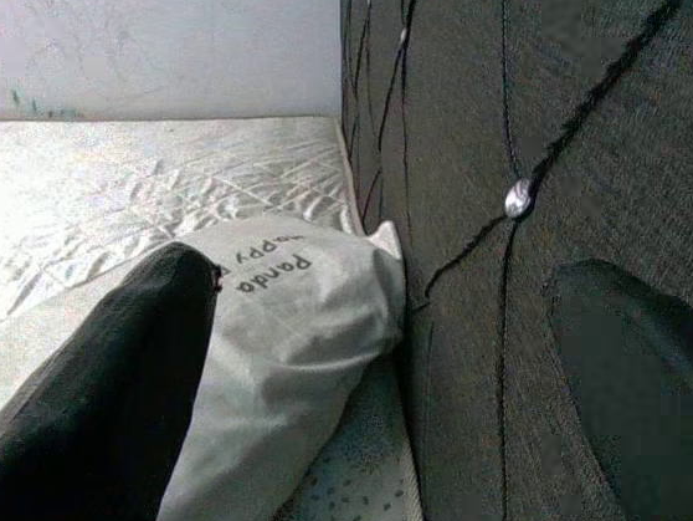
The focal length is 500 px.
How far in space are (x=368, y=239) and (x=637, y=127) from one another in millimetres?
439

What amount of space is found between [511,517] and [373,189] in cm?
52.1

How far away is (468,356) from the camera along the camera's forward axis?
31.5cm

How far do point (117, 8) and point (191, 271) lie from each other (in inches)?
52.76

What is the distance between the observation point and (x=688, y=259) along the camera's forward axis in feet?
0.432

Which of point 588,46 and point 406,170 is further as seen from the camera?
point 406,170

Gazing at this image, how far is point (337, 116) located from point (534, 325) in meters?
1.150

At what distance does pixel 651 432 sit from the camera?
73 millimetres

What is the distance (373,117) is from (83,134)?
0.854 meters

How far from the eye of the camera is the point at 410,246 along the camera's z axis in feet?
1.590

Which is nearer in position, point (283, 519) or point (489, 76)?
point (489, 76)

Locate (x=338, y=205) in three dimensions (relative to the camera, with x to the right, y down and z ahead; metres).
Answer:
(-0.015, -0.100, 0.929)

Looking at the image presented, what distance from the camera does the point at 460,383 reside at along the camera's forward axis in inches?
13.21

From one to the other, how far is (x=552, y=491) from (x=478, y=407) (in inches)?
3.49

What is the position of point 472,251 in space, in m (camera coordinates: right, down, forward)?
(0.075, -0.005, 0.300)

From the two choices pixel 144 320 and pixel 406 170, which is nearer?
pixel 144 320

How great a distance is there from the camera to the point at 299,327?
44.6 centimetres

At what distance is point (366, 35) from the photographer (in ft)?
2.405

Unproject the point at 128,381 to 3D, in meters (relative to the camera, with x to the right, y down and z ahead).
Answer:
(-0.027, 0.015, 0.064)

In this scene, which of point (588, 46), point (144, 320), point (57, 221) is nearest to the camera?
point (144, 320)

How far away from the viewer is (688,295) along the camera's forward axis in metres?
0.131

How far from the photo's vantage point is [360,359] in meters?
0.476

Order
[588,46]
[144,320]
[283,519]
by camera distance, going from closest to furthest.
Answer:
[144,320] < [588,46] < [283,519]
